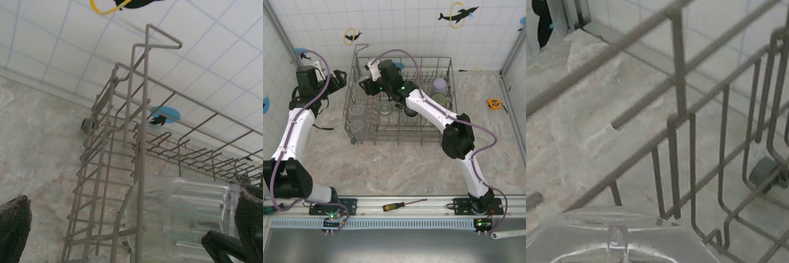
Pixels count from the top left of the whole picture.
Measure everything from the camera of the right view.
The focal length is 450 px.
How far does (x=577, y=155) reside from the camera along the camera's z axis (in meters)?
0.44

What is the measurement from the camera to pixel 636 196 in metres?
0.41

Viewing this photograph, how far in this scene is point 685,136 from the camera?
45.2cm

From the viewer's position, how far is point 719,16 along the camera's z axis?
1.541 feet

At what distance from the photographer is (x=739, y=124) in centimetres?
45.9

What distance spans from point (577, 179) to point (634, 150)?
0.06 m

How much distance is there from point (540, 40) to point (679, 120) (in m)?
0.46

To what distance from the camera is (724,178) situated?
0.41 meters

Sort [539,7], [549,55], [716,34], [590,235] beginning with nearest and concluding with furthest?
[590,235] → [716,34] → [549,55] → [539,7]

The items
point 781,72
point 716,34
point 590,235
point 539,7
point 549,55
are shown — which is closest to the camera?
point 590,235

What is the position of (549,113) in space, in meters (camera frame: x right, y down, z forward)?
(-0.121, -0.020, 0.489)

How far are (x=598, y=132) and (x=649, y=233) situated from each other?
38.1cm

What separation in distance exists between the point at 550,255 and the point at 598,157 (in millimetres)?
361

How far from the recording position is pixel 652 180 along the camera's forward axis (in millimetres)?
419

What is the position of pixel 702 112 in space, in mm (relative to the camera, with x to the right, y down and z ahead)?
(45, -20, 474)

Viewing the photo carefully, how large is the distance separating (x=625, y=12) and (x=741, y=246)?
34.1 cm

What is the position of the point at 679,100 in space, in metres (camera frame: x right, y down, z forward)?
(0.010, -0.014, 0.210)

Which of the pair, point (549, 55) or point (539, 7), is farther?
point (539, 7)

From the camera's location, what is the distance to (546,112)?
0.49 meters

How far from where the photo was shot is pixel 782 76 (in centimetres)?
30.7

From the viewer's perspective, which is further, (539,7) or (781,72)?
(539,7)

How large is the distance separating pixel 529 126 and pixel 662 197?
17.5 centimetres
